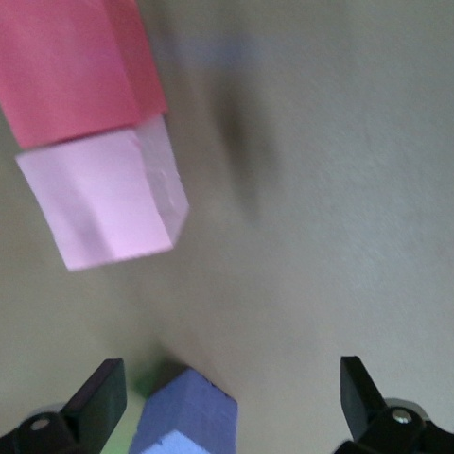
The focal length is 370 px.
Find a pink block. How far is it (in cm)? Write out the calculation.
Location: (109, 191)
Edges: (89, 136), (123, 260)
Span in pixels = √((123 − 89)² + (260 − 136)²) = 129 px
Actual span ≈ 5.8 cm
Depth = focal length × actual span ÷ span in pixels = 370 × 5.8 ÷ 129 = 16.6 cm
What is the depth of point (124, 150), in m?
0.159
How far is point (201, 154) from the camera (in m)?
0.229
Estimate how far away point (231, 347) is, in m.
0.290
